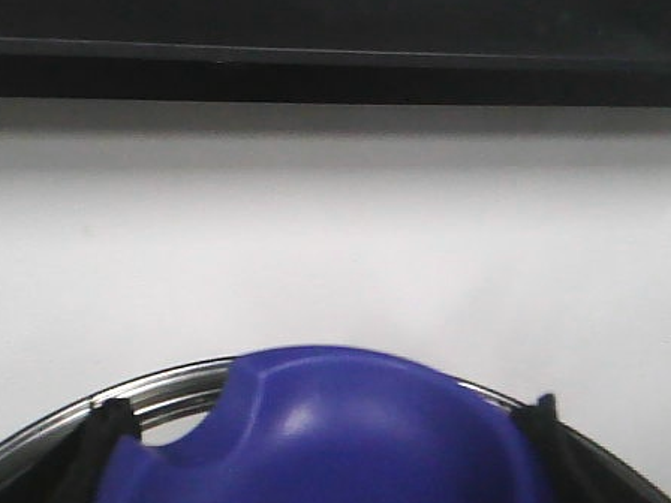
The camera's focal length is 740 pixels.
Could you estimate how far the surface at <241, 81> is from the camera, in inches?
around 12.0 in
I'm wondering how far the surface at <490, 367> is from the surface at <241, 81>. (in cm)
around 24.8 cm
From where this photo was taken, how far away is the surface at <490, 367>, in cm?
around 45.7 cm
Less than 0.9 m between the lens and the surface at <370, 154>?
yes
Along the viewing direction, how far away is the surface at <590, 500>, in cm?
around 8.8 cm
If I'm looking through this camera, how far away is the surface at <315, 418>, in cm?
around 11.4 cm
